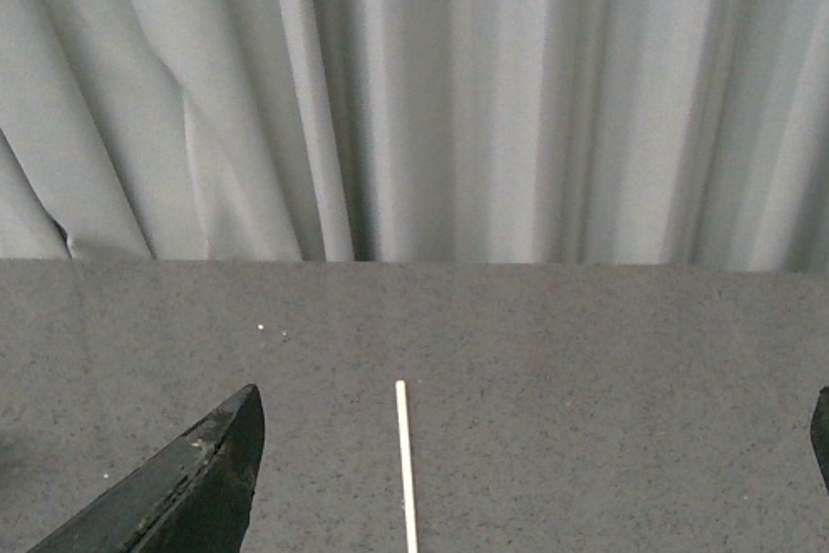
the chopstick at pixel (409, 513) lateral side vs the fingertips = left
up/down move to align with the chopstick at pixel (409, 513) (tool frame) = down 281 mm
the chopstick at pixel (409, 513) along-axis distance ahead of gripper = 204 mm
